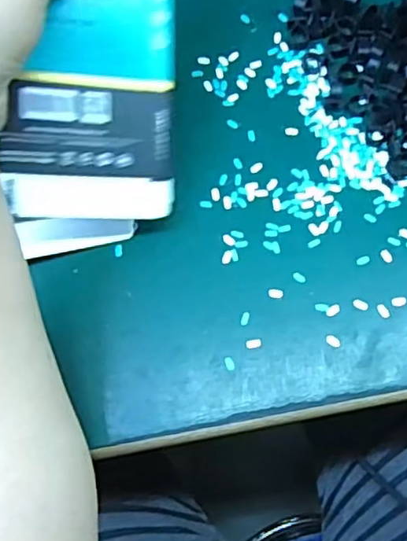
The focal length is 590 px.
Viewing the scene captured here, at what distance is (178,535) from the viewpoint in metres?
0.503

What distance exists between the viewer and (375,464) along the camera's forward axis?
1.590 feet

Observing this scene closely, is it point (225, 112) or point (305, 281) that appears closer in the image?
point (305, 281)

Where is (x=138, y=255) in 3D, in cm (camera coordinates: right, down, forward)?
(-3.5, -0.8, 33.2)

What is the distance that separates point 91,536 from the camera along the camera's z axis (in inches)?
11.12

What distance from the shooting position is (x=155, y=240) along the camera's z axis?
0.335 meters

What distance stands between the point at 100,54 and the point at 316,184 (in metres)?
0.135

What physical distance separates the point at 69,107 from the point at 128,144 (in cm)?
3.3

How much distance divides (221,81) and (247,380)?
18.1cm

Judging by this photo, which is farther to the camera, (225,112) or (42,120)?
(225,112)

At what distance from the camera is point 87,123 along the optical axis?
0.988 ft

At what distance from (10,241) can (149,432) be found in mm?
117

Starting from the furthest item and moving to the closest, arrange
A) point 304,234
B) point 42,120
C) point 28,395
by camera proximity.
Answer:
point 304,234 > point 42,120 > point 28,395

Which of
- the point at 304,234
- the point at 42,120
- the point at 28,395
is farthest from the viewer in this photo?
the point at 304,234

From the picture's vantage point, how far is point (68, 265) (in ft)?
1.088

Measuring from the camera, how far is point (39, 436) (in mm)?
257

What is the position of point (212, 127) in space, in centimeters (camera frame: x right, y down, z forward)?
(0.5, -8.4, 35.1)

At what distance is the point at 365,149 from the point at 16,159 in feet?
0.624

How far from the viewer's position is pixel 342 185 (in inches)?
13.17

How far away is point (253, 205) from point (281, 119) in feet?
0.189

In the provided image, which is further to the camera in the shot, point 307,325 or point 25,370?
point 307,325

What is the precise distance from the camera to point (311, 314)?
31.4cm

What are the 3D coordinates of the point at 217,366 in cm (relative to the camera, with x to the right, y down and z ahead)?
(0.8, 5.0, 31.0)
